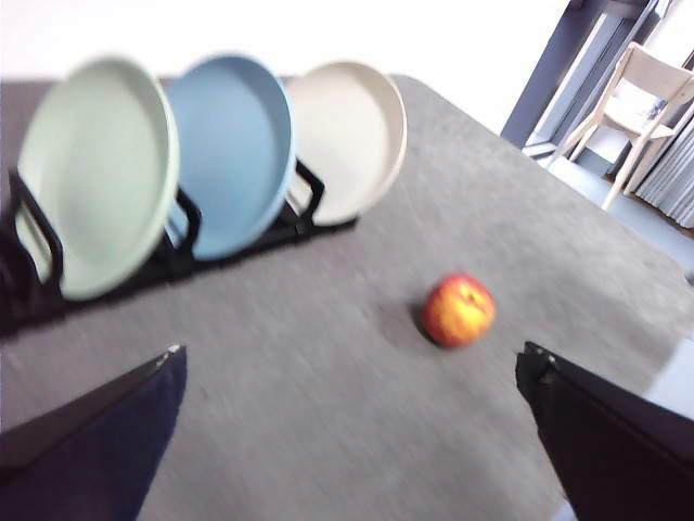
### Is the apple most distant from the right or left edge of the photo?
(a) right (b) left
b

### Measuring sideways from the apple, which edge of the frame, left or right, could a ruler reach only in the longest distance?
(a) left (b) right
a

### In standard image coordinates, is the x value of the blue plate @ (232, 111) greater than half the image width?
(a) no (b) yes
a

